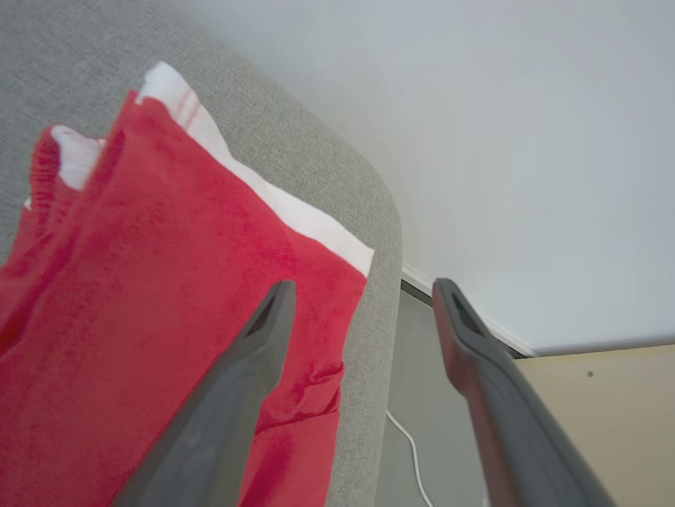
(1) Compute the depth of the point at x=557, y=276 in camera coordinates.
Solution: approx. 20in
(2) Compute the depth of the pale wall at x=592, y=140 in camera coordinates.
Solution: approx. 13in
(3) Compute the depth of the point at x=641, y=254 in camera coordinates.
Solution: approx. 17in
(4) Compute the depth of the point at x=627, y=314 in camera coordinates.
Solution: approx. 21in
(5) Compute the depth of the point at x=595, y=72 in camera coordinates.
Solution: approx. 11in
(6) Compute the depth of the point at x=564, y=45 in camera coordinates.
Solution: approx. 11in
